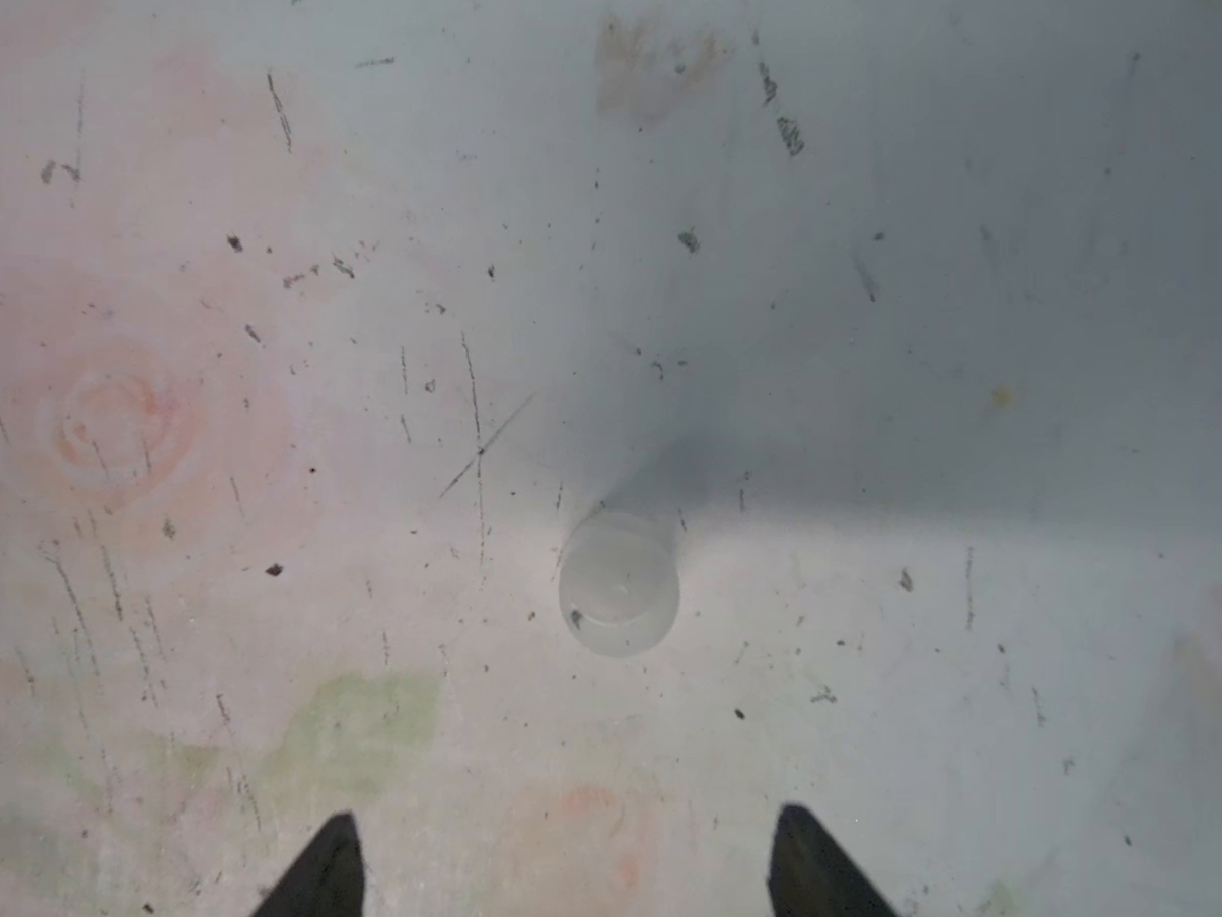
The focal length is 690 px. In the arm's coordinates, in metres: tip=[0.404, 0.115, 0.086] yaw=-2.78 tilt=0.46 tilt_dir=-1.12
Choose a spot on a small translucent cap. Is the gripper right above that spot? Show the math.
Small translucent cap: at (620, 586)
Spot straight below the gripper: (563, 678)
Gap right in the image ≈ 0.014 m
Gap up in the image ≈ 0.022 m
Image right, in the arm's axes = (cos(yaw), sin(yaw)) = (cos(-2.78), sin(-2.78)) = (-0.935, -0.354)
Image up, in the arm's axes = (-sin(yaw), cos(yaw)) = (0.354, -0.935)
Move = gap right * image right + gap up * image up = 0.014 * (-0.935, -0.354) + 0.022 * (0.354, -0.935) = (-0.005, -0.026) m
Target = tip + move = (0.404, 0.115) + (-0.005, -0.026) = (0.399, 0.089) m
Distance to move = sqrt((-0.005)^2 + (-0.026)^2) = 0.026 m
Lined up (within 0.02 m)? 0.026 >= 0.02, so no
